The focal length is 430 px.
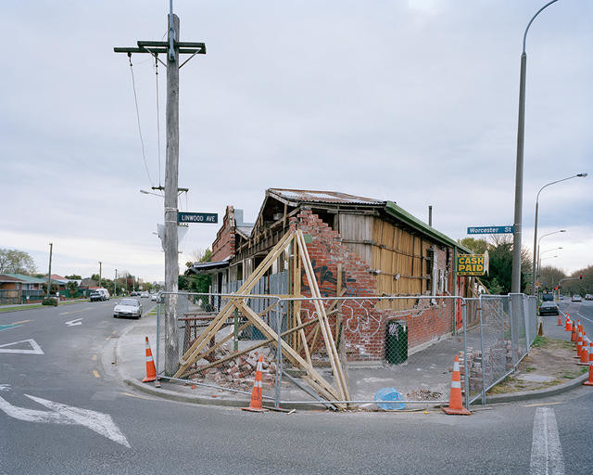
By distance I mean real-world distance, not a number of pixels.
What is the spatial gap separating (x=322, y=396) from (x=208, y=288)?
3455 cm

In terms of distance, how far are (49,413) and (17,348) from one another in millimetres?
8637

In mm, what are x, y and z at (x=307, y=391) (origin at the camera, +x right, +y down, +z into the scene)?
(193, 2773, 7855)

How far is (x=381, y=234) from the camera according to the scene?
495 inches

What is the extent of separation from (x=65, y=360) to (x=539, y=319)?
755 inches

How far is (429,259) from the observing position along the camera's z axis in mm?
17734

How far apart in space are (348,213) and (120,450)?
8.17m

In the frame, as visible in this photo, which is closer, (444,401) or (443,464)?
(443,464)

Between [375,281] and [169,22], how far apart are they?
8026 millimetres

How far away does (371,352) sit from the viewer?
10617mm

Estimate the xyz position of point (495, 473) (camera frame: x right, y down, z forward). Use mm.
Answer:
(2025, 2403, 4426)

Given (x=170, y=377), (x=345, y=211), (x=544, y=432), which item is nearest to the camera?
(x=544, y=432)

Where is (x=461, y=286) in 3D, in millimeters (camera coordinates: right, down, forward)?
(8984, 2642, 23594)

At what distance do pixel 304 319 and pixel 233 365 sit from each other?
2166 mm

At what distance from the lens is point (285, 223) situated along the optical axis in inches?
499

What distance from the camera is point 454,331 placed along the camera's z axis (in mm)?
18219

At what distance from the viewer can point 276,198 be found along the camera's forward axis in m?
12.6

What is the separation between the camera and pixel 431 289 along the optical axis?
1772cm

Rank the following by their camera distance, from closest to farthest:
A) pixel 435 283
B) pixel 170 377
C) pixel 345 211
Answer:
1. pixel 170 377
2. pixel 345 211
3. pixel 435 283

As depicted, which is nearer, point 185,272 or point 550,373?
point 550,373

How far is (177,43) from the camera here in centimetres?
948

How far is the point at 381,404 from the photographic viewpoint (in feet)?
24.2

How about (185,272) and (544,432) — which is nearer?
(544,432)
